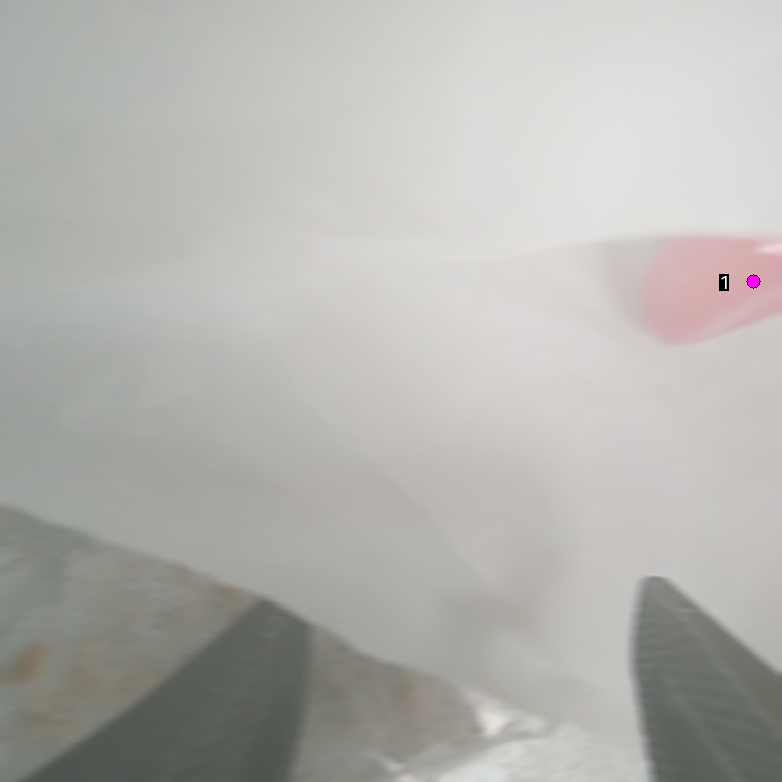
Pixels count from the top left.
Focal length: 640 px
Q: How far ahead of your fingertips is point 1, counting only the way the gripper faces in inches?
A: ~1.6 inches
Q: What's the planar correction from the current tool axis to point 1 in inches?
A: right 2.0 inches, then up 1.5 inches
